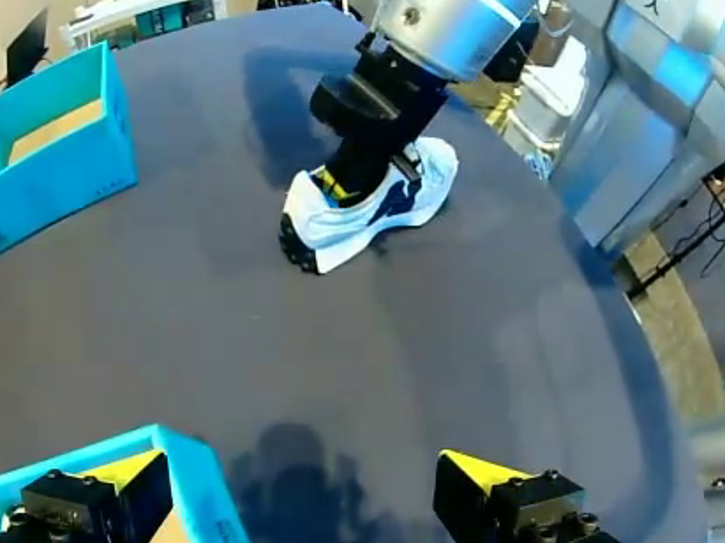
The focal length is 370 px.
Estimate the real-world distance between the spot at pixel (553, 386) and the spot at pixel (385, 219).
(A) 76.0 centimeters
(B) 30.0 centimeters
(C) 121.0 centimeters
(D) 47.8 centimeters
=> B
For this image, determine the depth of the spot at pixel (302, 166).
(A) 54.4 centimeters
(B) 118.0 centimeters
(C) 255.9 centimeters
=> A
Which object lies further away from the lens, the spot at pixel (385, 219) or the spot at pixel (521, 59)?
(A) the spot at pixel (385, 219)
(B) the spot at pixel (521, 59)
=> B
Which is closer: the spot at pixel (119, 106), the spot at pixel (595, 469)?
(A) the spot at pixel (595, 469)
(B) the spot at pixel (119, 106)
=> A
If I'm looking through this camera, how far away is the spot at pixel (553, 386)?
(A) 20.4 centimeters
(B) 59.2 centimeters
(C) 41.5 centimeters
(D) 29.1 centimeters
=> C
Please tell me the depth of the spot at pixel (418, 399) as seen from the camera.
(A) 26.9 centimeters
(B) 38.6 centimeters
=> B
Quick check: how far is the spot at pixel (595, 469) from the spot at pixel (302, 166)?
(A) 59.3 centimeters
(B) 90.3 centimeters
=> A
